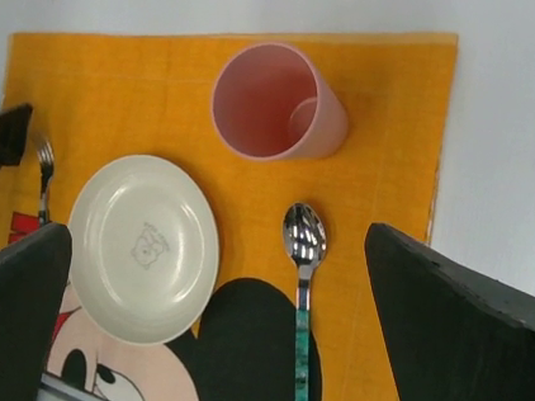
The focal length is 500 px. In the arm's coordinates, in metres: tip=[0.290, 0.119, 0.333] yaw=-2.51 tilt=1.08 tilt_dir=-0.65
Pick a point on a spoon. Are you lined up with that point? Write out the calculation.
Spoon: at (303, 232)
Going straight down, the gripper lands at: (391, 233)
Error right in the image ≈ -0.073 m
Error up in the image ≈ 0.000 m
Image right, in the arm's axes = (cos(yaw), sin(yaw)) = (cos(-2.51), sin(-2.51)) = (-0.807, -0.590)
Image up, in the arm's axes = (-sin(yaw), cos(yaw)) = (0.590, -0.807)
Move = error right × image right + error up × image up = -0.073 × (-0.807, -0.590) + 0.000 × (0.590, -0.807) = (0.059, 0.043) m
New position = tip + move = (0.290, 0.119) + (0.059, 0.043) = (0.349, 0.162) m
Distance to move = √(0.059² + 0.043²) = 0.073 m
Lined up (within 0.02 m)? 0.073 ≥ 0.02, so no
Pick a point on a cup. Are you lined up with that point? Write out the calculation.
Cup: at (275, 109)
Going straight down, the gripper lands at: (391, 233)
Error right in the image ≈ -0.086 m
Error up in the image ≈ 0.108 m
Image right, in the arm's axes = (cos(yaw), sin(yaw)) = (cos(-2.51), sin(-2.51)) = (-0.807, -0.590)
Image up, in the arm's axes = (-sin(yaw), cos(yaw)) = (0.590, -0.807)
Move = error right × image right + error up × image up = -0.086 × (-0.807, -0.590) + 0.108 × (0.590, -0.807) = (0.133, -0.036) m
New position = tip + move = (0.290, 0.119) + (0.133, -0.036) = (0.423, 0.083) m
Distance to move = √(0.133² + (-0.036)²) = 0.138 m
Lined up (within 0.02 m)? 0.138 ≥ 0.02, so no
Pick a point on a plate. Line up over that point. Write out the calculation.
Plate: at (143, 229)
Going straight down, the gripper lands at: (391, 233)
Error right in the image ≈ -0.264 m
Error up in the image ≈ 0.003 m
Image right, in the arm's axes = (cos(yaw), sin(yaw)) = (cos(-2.51), sin(-2.51)) = (-0.807, -0.590)
Image up, in the arm's axes = (-sin(yaw), cos(yaw)) = (0.590, -0.807)
Move = error right × image right + error up × image up = -0.264 × (-0.807, -0.590) + 0.003 × (0.590, -0.807) = (0.215, 0.153) m
New position = tip + move = (0.290, 0.119) + (0.215, 0.153) = (0.505, 0.272) m
Distance to move = √(0.215² + 0.153²) = 0.264 m
Lined up already (within 0.02 m)? 0.264 ≥ 0.02, so no
